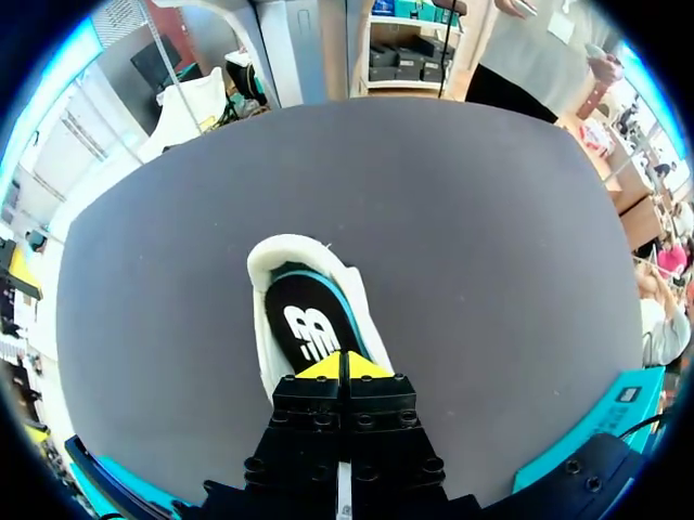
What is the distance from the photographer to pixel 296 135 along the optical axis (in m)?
0.305

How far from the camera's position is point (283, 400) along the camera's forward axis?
6.9 centimetres

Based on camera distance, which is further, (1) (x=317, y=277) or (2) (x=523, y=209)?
(2) (x=523, y=209)

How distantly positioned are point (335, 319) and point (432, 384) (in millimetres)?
144

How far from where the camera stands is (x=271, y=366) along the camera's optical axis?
13.8cm

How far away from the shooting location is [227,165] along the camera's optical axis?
0.295 metres

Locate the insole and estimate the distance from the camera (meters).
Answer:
[309,330], 0.142 meters

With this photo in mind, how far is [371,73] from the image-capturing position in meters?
1.273

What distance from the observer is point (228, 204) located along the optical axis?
27.1cm

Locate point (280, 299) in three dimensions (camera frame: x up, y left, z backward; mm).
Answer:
(-21, 40, -137)

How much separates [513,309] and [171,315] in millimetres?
423

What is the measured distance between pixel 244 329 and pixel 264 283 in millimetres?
118

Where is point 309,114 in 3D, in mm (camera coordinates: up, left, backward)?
(253, 60, -322)

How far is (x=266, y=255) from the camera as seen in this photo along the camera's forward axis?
126mm

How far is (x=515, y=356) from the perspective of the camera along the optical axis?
0.200m

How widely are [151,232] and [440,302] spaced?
1.386 feet

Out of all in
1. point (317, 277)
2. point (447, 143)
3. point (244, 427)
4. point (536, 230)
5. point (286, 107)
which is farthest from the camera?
point (286, 107)

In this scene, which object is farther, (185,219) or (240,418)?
(185,219)
